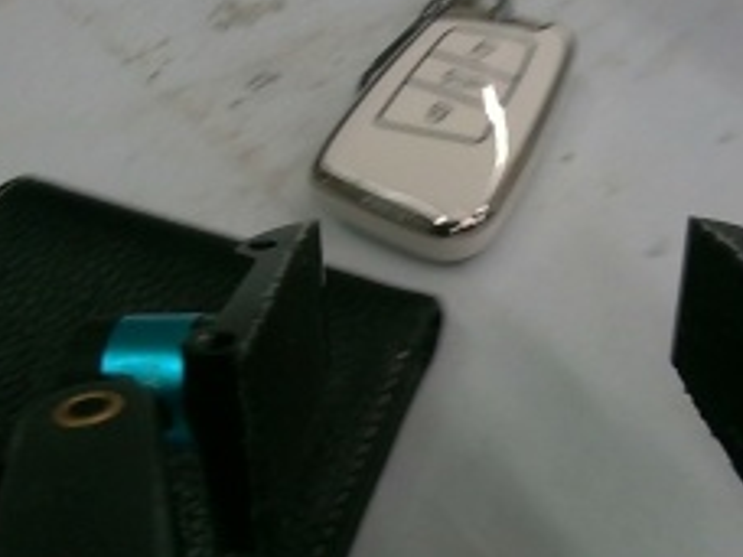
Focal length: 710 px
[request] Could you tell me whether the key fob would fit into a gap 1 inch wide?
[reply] No
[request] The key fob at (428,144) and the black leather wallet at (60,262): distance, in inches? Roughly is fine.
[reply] 3 inches
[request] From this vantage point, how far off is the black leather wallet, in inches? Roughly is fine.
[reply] 6 inches
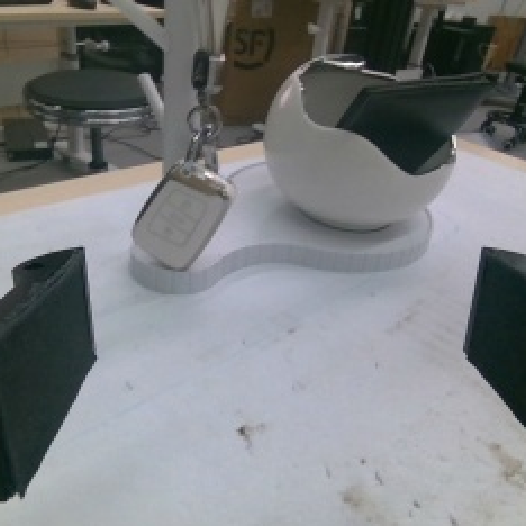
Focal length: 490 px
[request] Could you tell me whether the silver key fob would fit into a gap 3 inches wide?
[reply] Yes
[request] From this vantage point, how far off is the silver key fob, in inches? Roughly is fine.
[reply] 11 inches
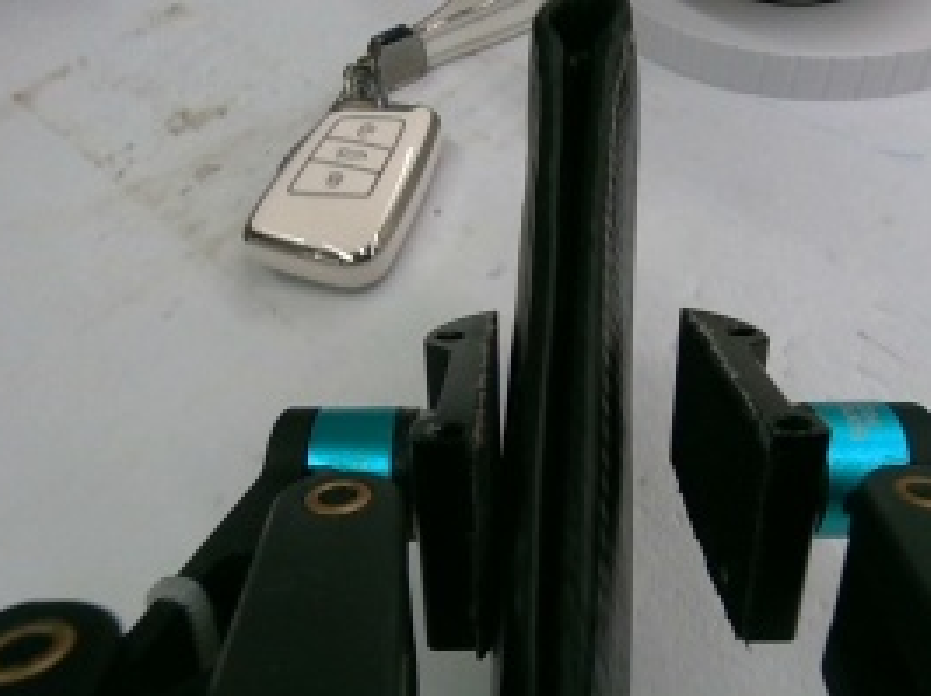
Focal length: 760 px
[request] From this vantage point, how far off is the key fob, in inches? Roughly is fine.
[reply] 8 inches
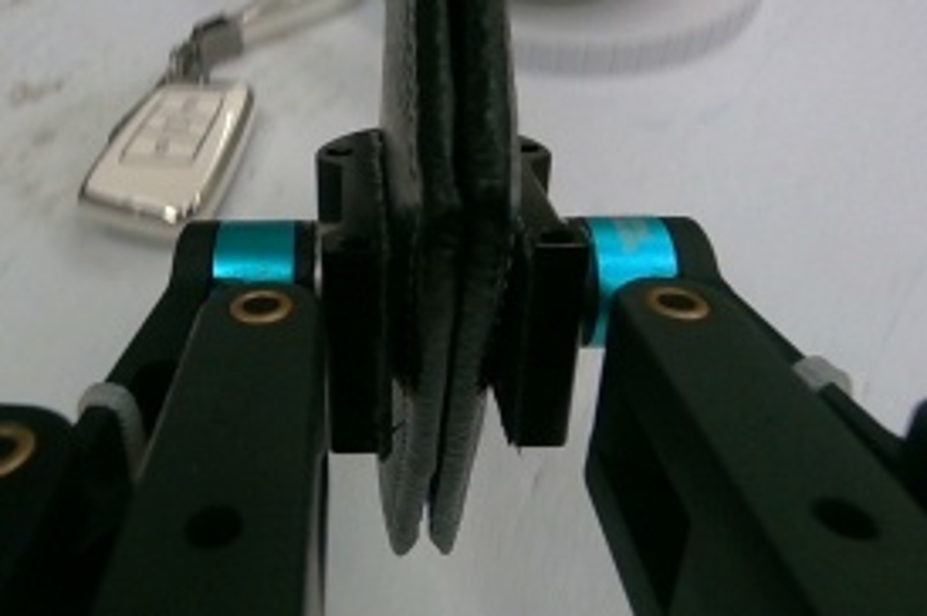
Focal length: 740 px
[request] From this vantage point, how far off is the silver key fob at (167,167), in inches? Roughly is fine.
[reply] 9 inches
